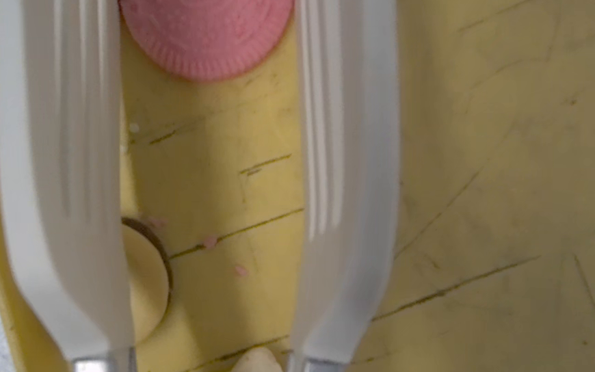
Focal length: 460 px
Of the surface at (589,188) and the surface at (200,0), the camera is farther from the surface at (589,188).
The surface at (453,26) appears at a camera distance of 135 mm.
The surface at (207,169) sits 117 mm from the camera.
The image puts the surface at (490,138) at a depth of 134 mm.
In the real scene, the surface at (512,284) and the surface at (490,138) are separated by 36 mm, point to point.
A string stretched from the surface at (589,188) to the surface at (453,26) would measure 53 mm.
From the viewpoint of this photo, the surface at (433,278) is 127 mm away.
The camera is separated from the surface at (512,284) by 132 mm.
